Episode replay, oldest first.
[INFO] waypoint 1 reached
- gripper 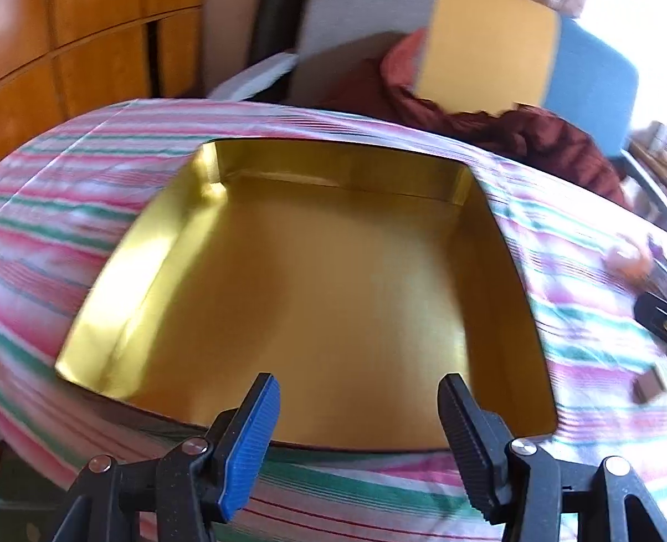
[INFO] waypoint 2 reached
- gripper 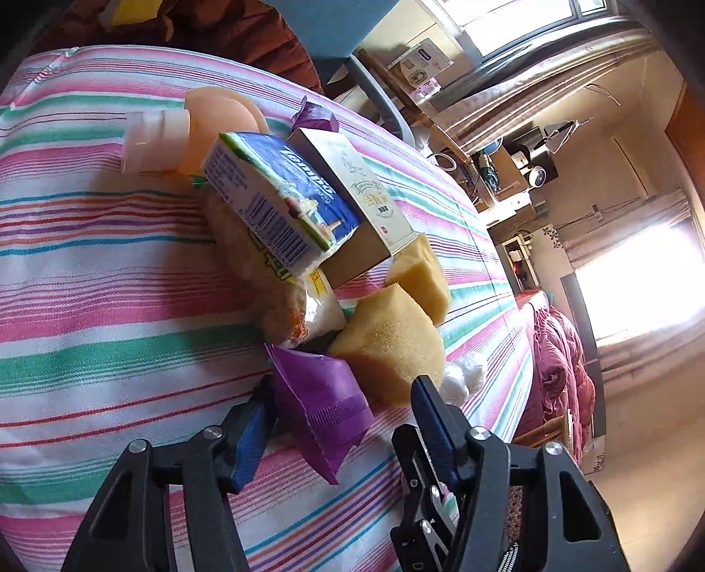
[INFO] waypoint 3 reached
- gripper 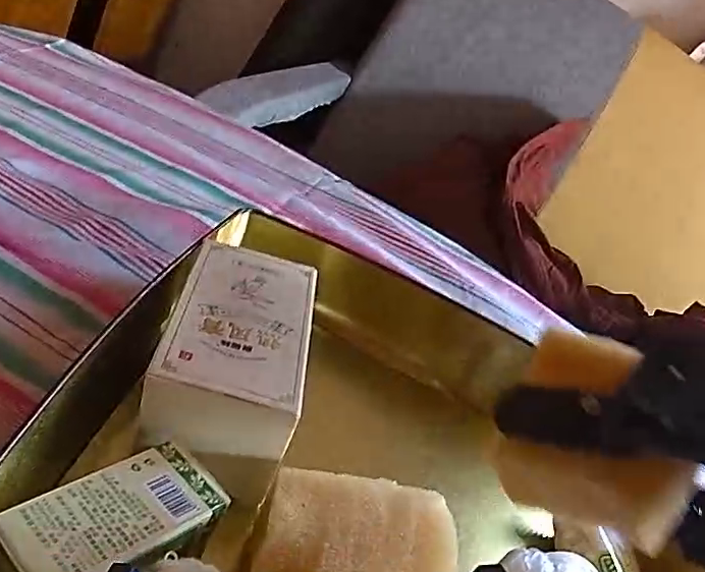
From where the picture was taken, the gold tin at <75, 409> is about 181 millimeters away.
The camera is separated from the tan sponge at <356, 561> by 176 millimeters.
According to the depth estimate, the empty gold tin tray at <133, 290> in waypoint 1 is 219 millimeters from the camera.
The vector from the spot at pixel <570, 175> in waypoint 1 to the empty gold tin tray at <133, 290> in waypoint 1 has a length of 775 millimeters.
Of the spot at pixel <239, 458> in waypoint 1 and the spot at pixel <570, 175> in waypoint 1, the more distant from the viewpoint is the spot at pixel <570, 175> in waypoint 1.
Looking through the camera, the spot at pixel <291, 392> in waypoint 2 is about 97 millimeters away.
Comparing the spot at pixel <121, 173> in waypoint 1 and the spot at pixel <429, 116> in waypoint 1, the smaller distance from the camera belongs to the spot at pixel <121, 173> in waypoint 1.
